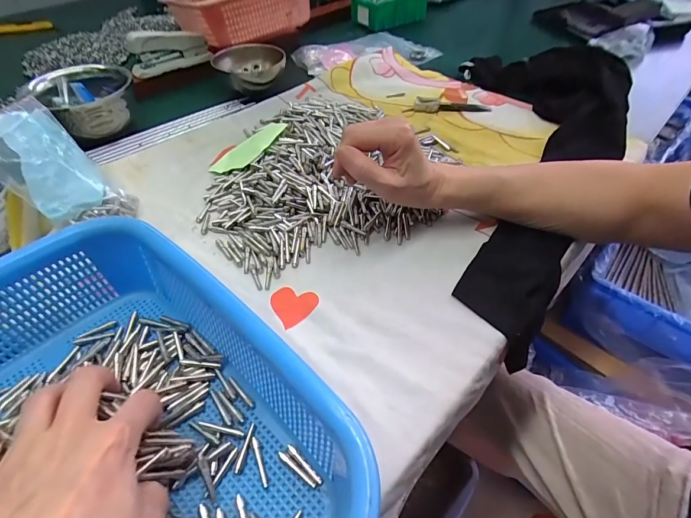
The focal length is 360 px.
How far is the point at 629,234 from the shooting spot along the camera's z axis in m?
0.322

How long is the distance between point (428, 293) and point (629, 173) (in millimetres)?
205

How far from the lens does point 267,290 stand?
1.036ft

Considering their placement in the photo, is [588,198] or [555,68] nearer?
[588,198]

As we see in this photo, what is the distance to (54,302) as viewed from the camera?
0.275 metres

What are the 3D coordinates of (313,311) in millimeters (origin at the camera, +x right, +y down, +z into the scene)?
(-26, 43, 297)

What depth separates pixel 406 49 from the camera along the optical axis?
0.658m

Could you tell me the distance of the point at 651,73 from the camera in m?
0.647

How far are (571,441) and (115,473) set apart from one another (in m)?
0.500

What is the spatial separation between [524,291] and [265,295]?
21.4cm

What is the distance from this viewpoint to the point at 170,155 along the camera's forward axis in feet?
1.449

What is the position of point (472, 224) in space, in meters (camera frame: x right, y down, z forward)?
(0.126, -0.034, 0.362)

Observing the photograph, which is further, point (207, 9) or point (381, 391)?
point (207, 9)

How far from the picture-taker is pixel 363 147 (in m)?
0.288

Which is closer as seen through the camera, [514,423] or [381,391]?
[381,391]

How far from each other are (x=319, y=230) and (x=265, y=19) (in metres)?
0.419

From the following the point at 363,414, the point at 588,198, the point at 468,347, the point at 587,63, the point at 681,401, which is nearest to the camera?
the point at 363,414

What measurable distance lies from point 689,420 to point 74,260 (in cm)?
92.9

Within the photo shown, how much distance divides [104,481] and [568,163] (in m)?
0.407

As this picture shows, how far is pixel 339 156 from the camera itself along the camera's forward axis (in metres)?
0.290

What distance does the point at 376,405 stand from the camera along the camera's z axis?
0.813 ft

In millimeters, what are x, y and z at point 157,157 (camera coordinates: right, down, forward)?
(-224, -121, 435)

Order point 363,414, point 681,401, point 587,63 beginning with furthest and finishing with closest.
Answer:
point 681,401, point 587,63, point 363,414
